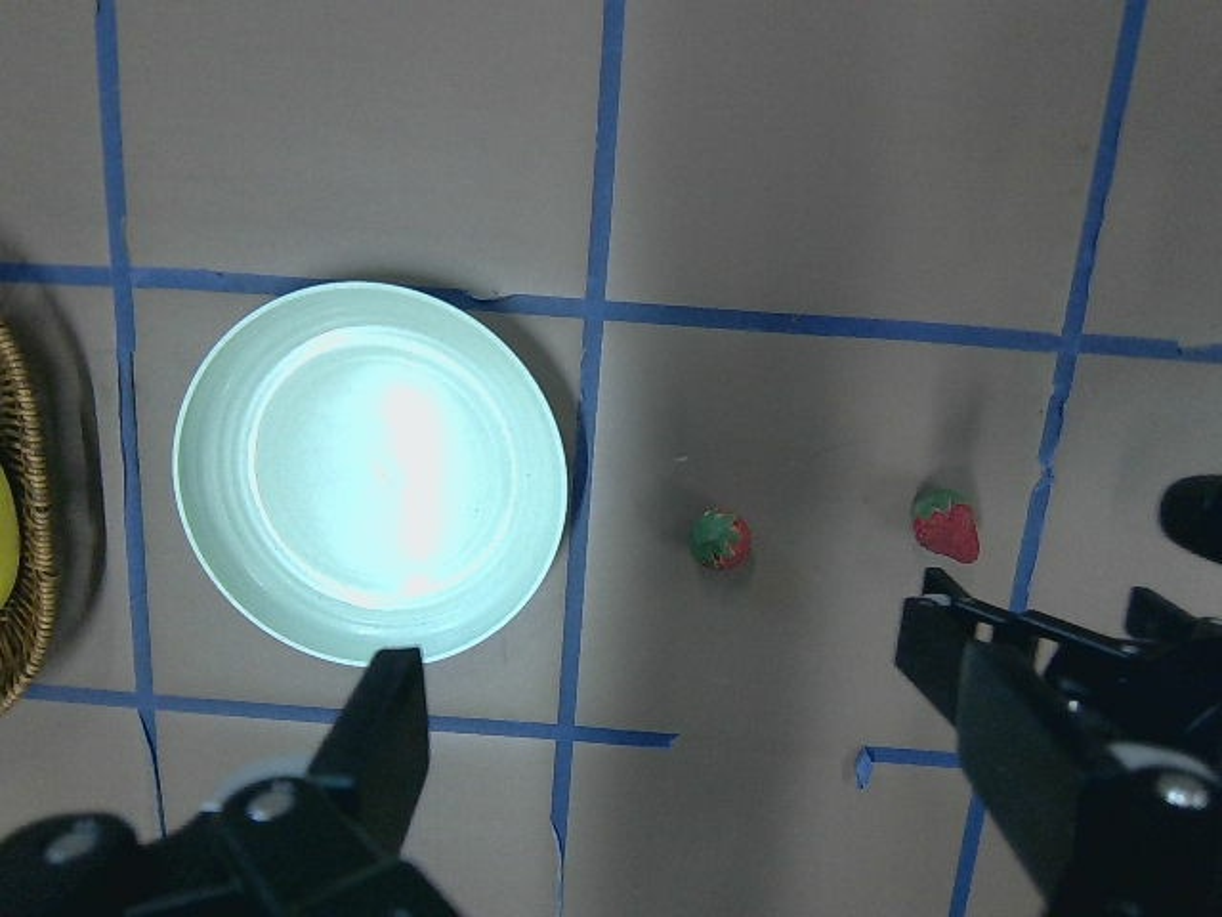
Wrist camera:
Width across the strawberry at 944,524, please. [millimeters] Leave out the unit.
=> 29
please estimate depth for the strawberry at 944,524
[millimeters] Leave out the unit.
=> 438
